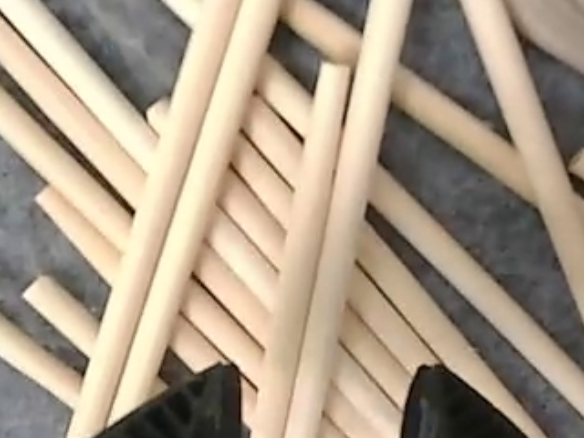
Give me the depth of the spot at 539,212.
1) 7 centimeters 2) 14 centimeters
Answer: 2)
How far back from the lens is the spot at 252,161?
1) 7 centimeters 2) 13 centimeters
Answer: 2)
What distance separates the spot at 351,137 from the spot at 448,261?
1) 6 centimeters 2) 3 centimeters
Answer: 2)
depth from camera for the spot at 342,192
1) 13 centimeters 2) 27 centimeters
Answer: 1)
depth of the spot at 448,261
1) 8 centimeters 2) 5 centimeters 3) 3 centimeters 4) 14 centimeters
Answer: 4)
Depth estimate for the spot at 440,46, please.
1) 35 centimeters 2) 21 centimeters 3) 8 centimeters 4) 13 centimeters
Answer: 4)
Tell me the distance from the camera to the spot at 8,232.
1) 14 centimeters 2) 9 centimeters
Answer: 1)
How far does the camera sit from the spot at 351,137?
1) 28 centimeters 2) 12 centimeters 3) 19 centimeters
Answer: 2)
